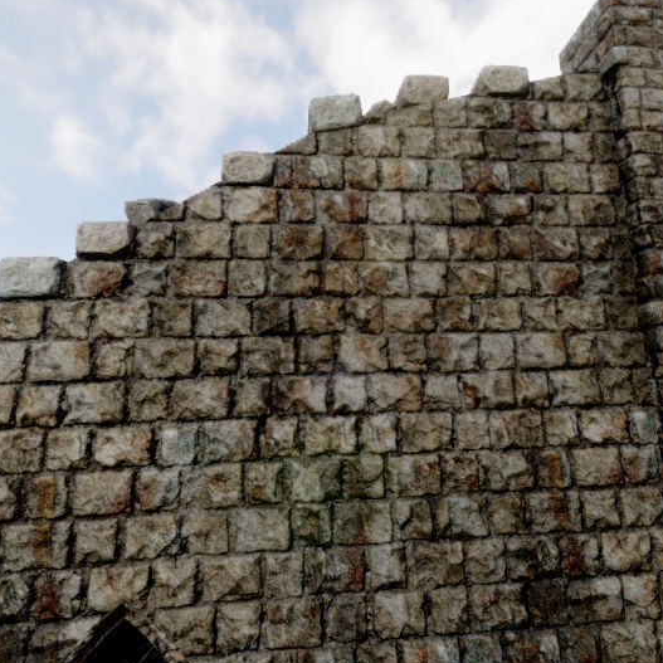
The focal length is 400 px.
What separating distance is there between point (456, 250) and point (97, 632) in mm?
5781

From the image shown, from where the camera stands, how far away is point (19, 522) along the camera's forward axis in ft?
15.0

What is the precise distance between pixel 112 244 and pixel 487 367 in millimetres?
4782

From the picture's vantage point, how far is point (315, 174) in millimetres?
5175

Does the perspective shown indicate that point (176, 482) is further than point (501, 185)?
No

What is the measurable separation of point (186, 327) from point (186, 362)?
16.2 inches

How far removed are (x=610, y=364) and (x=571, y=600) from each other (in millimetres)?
2800

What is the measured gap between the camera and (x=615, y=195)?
5.23 metres

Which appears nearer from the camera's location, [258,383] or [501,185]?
[258,383]

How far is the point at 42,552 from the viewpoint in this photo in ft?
14.9

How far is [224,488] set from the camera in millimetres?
4698

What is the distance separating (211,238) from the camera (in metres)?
5.02

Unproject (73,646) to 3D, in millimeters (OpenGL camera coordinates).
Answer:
(-2574, -3146, -4459)

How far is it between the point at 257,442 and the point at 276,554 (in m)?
1.21

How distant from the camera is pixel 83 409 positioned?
186 inches

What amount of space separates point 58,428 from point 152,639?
2433mm

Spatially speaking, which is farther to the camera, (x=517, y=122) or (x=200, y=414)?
(x=517, y=122)

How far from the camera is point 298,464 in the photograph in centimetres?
476

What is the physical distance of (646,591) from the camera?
4.62 meters

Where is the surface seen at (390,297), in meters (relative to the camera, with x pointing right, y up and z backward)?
(0.76, 0.44, -5.02)

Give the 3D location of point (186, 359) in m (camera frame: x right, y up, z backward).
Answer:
(-1.66, -0.30, -4.84)
